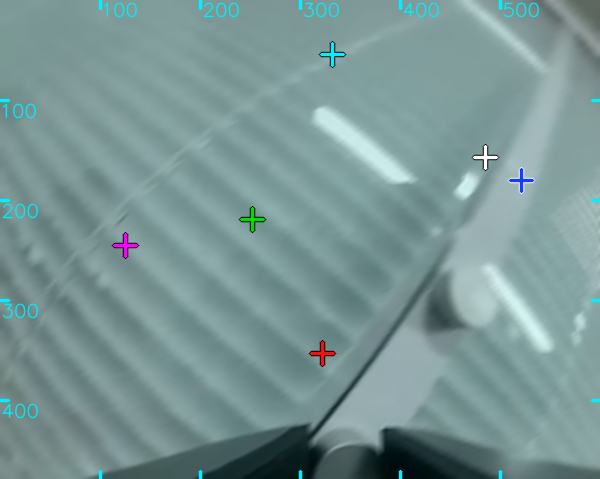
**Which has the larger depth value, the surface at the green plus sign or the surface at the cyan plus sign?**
the surface at the cyan plus sign

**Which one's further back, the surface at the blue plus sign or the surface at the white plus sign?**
the surface at the white plus sign

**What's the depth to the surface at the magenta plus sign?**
15.3 centimetres

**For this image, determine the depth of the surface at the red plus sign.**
14.3 centimetres

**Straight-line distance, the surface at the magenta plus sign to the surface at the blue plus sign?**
27.6 centimetres

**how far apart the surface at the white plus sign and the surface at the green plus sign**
21.4 centimetres

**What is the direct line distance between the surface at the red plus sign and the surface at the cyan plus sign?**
25.5 centimetres

